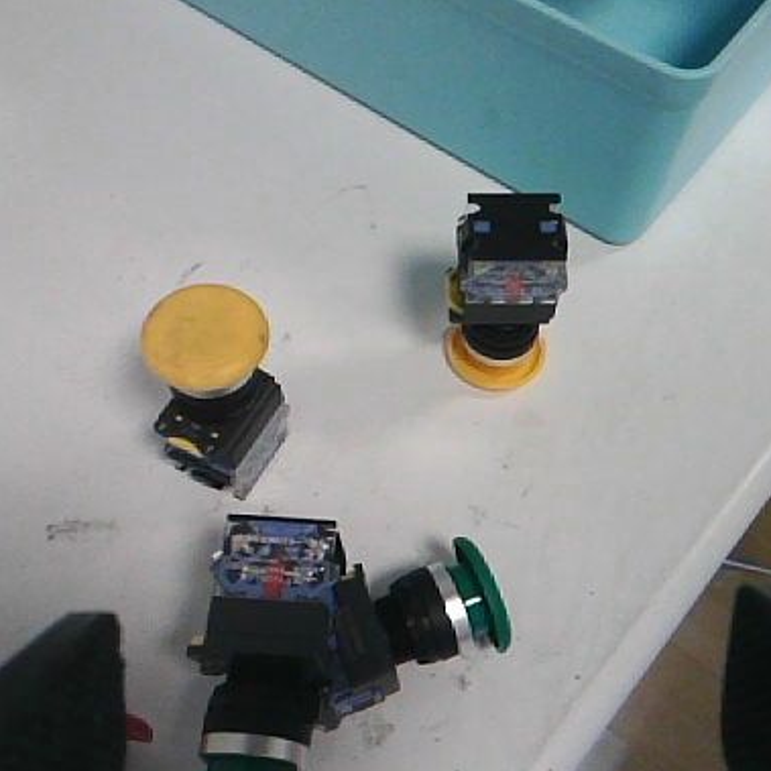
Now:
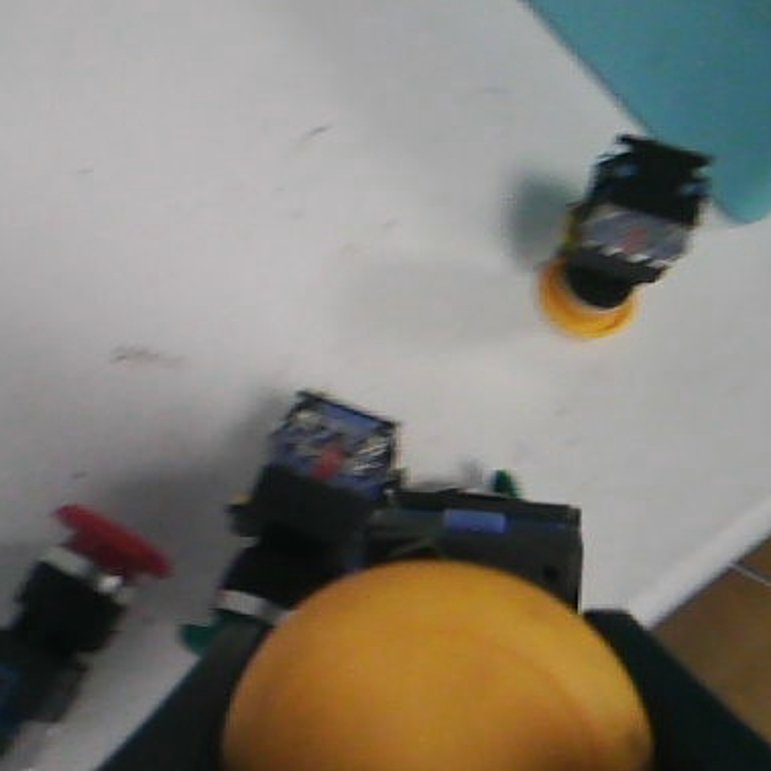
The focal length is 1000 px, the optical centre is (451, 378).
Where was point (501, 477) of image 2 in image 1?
[461, 544]
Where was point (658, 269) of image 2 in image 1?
[551, 307]
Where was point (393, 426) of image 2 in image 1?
[332, 523]
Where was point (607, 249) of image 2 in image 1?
[494, 301]
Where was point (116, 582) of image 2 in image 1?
hidden
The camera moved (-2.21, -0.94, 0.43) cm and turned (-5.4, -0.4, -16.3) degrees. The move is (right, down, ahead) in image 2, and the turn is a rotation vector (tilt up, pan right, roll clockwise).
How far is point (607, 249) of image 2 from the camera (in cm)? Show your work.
Same point in image 1: (494, 301)
Lens distortion: small
With the camera's turn undone = (494, 301) rotated by (5.4, 0.4, 16.3) degrees = (535, 223)
Disparity in x = 535 - 607 = -72 px
Pixels from centre = 535 - 451 = 84 px
Depth = (focal length * move right - pixels from centre * move ahead) / disparity = (1000 * (-2.21) - 84 * 0.43) / (-72) = (-2210 - 36.12) / (-72) = -2246.12 / (-72) = 31.2 cm
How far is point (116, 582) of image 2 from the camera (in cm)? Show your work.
Same point in image 1: hidden, so can't triangulate
Estimated depth: about 25.5 cm
